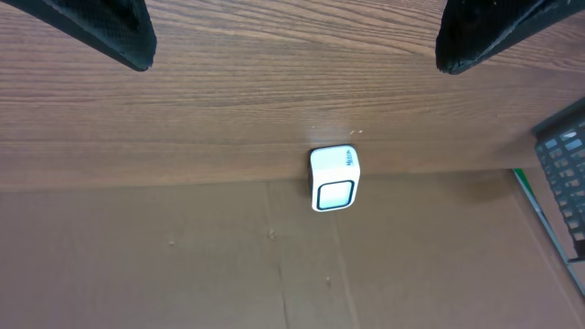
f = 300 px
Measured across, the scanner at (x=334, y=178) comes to nine centimetres.
